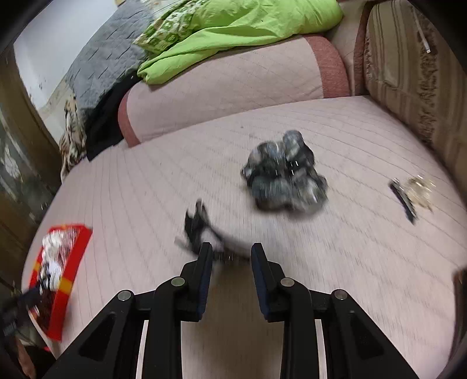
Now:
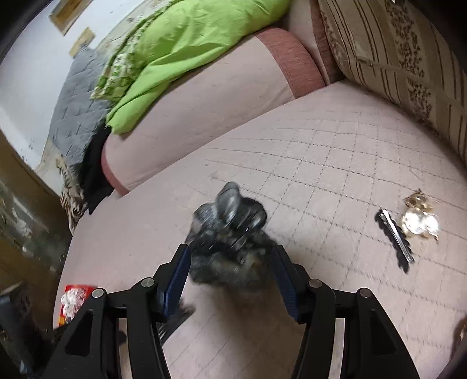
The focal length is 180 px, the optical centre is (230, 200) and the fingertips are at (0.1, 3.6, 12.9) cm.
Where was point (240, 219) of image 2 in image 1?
[298, 158]
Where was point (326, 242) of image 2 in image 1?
[356, 193]
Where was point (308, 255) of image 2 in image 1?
[344, 199]
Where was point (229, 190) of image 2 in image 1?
[291, 135]
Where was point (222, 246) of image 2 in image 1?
[282, 175]
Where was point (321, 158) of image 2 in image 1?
[349, 141]
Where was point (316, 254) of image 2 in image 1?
[349, 200]
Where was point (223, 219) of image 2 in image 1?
[284, 156]
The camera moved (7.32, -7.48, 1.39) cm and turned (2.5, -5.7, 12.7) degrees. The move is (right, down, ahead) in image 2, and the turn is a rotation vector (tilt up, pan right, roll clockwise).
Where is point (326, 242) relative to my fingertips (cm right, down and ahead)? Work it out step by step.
Same point in image 1: (356, 193)
Lens distortion: too large to triangulate
Depth ≈ 14.7 cm
Right of the camera ≈ 8.9 cm
Down from the camera ≈ 3.9 cm
Offset = (right, down, depth) - fingertips = (8.9, 3.9, 14.7) - (0.1, 3.6, 12.9) = (8.8, 0.3, 1.8) cm
Between the fingers? no
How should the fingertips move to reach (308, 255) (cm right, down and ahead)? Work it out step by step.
Same point in image 1: (344, 199)
Lens distortion: too large to triangulate
Depth ≈ 14.9 cm
Right of the camera ≈ 7.2 cm
Down from the camera ≈ 5.0 cm
Offset = (right, down, depth) - fingertips = (7.2, 5.0, 14.9) - (0.1, 3.6, 12.9) = (7.1, 1.4, 2.0) cm
Between the fingers? no
